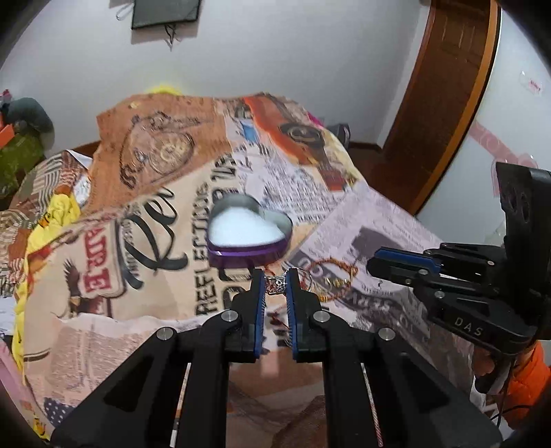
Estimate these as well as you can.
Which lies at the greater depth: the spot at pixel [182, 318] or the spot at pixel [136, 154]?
spot at pixel [136, 154]
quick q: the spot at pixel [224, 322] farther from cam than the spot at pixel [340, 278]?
no
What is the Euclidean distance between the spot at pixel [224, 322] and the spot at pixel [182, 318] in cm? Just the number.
12.9
